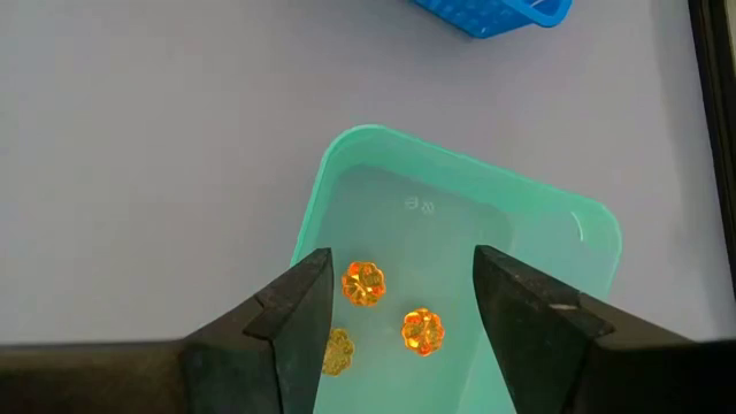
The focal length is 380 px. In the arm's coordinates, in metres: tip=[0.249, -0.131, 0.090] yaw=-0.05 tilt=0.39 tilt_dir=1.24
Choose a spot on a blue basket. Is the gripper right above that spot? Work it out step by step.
Blue basket: pixel (487, 17)
Going straight down, the gripper lands at: (367, 244)
Offset right in the image ~ 0.054 m
Offset up in the image ~ 0.110 m
Image right, in the arm's axes = (cos(yaw), sin(yaw)) = (cos(-0.05), sin(-0.05)) = (0.999, -0.050)
Image up, in the arm's axes = (-sin(yaw), cos(yaw)) = (0.050, 0.999)
Move = offset right * image right + offset up * image up = 0.054 * (0.999, -0.050) + 0.110 * (0.050, 0.999) = (0.059, 0.107) m
New position = tip + move = (0.249, -0.131) + (0.059, 0.107) = (0.308, -0.024) m
Distance to move = sqrt(0.059**2 + 0.107**2) = 0.122 m
Lined up (within 0.02 m)? 0.122 >= 0.02, so no
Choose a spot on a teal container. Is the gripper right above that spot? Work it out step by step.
Teal container: pixel (409, 202)
Going straight down, the gripper lands at: (367, 244)
Offset right in the image ~ 0.024 m
Offset up in the image ~ 0.022 m
Image right, in the arm's axes = (cos(yaw), sin(yaw)) = (cos(-0.05), sin(-0.05)) = (0.999, -0.050)
Image up, in the arm's axes = (-sin(yaw), cos(yaw)) = (0.050, 0.999)
Move = offset right * image right + offset up * image up = 0.024 * (0.999, -0.050) + 0.022 * (0.050, 0.999) = (0.025, 0.021) m
New position = tip + move = (0.249, -0.131) + (0.025, 0.021) = (0.274, -0.110) m
Distance to move = sqrt(0.025**2 + 0.021**2) = 0.033 m
Lined up (within 0.02 m)? 0.033 >= 0.02, so no
